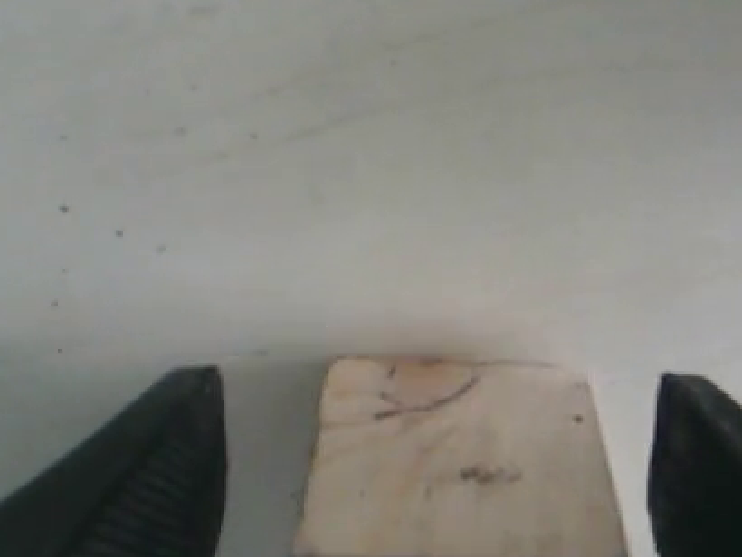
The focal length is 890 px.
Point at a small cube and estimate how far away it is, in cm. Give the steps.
Location: (460, 505)
Endpoints: (301, 515), (619, 515)
Size in the image = 619 - 301 = 318 px
True size ~ 3.7 cm
Depth = focal length * true size / size in the image = 890 * 3.7 / 318 = 10.4 cm
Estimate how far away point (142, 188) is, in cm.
12.5
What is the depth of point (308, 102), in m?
0.121
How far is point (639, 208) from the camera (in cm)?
12.7
